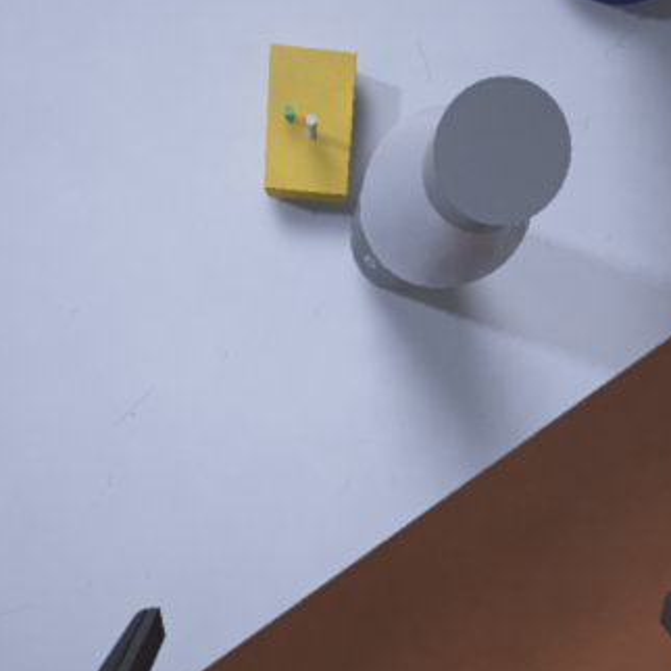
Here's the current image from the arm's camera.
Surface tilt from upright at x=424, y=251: 24°
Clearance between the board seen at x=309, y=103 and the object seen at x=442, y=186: 0.007 m
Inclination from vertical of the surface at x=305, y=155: 90°
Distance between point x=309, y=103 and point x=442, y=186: 0.153 m
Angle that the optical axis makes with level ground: 86°
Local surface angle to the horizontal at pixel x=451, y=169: 0°
